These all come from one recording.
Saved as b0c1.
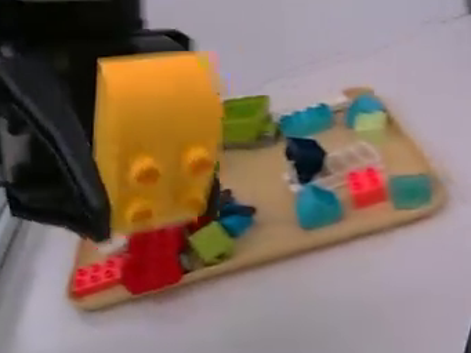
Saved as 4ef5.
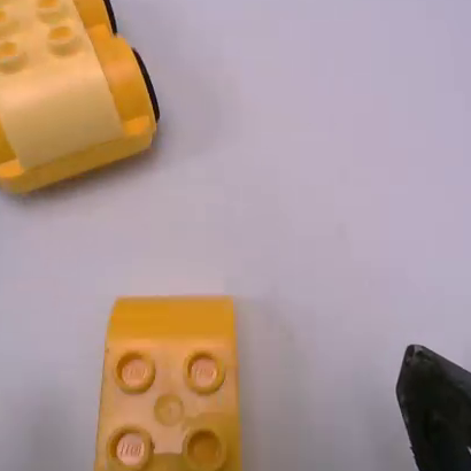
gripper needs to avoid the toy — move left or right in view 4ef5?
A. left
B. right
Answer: B. right
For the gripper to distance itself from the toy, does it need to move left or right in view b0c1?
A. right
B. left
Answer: B. left
